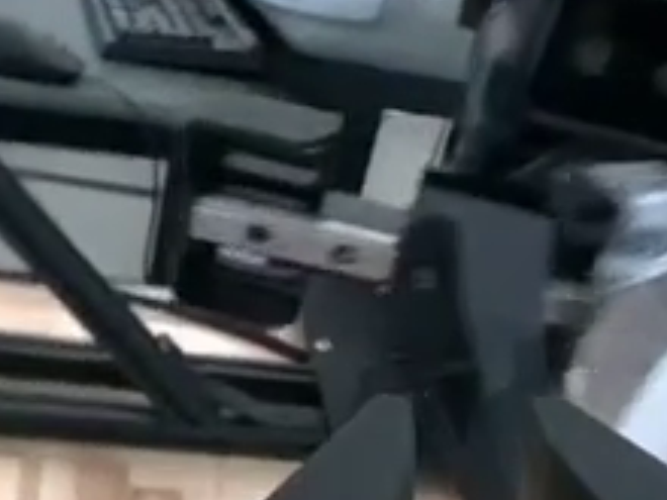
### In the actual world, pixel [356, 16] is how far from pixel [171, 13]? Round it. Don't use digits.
Nineteen centimetres.

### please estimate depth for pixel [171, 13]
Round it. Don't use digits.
One hundred two centimetres.

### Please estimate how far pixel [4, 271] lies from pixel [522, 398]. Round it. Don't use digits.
Fifty-four centimetres.

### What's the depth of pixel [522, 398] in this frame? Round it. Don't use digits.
Eighteen centimetres.

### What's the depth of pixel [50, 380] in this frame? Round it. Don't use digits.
Fifty-seven centimetres.

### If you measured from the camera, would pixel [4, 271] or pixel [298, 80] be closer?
Pixel [4, 271].

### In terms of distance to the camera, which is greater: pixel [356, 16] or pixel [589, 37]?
Pixel [356, 16].

